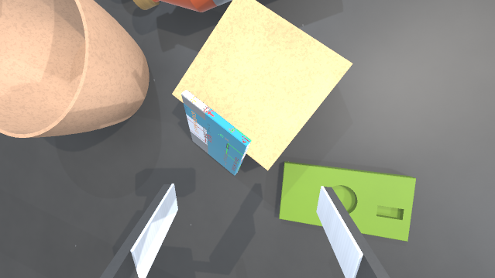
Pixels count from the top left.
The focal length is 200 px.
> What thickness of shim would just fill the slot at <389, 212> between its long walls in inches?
0.4 inches.
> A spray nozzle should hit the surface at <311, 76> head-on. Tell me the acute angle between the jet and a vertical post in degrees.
0°.
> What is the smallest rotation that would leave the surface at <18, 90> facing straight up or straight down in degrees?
82°.
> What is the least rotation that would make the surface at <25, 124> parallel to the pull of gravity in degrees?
5°.
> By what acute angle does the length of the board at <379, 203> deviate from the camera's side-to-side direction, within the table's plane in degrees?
5°.
